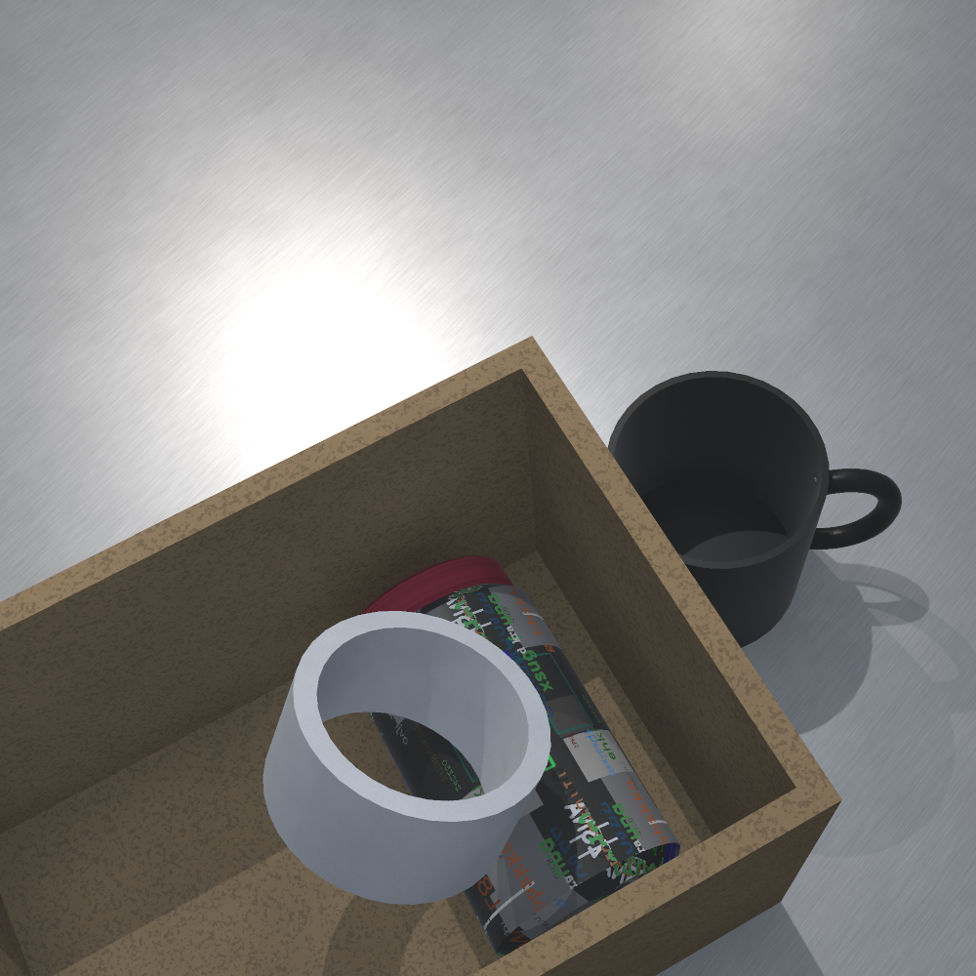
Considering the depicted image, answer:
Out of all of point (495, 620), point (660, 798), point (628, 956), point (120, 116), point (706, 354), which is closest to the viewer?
point (628, 956)

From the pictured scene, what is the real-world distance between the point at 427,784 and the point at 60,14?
0.54 m

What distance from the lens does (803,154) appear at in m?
0.79

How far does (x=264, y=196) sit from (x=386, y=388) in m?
0.14

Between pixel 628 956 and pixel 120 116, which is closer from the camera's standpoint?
pixel 628 956

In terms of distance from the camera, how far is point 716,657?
1.608 feet

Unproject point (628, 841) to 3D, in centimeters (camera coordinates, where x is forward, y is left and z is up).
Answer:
(55.3, -5.2, -13.2)

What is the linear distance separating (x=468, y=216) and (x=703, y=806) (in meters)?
0.34

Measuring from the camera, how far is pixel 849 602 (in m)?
0.68

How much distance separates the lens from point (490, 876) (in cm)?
55.9

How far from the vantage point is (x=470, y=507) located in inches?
24.36

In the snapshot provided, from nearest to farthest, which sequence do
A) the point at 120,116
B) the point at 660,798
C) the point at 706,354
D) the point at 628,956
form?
the point at 628,956
the point at 660,798
the point at 706,354
the point at 120,116

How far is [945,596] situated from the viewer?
0.67 meters

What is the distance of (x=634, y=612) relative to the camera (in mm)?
564

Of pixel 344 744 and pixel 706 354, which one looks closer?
pixel 344 744

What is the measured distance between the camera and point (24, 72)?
33.40 inches

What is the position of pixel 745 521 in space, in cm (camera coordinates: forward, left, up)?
(69.2, -12.0, -1.6)

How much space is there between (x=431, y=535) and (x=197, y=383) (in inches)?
7.55

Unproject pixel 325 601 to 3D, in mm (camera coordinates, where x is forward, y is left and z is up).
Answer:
(623, 68, -48)

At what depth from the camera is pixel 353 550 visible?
0.60 metres

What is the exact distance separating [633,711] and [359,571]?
141 mm

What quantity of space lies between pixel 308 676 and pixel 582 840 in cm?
12.5
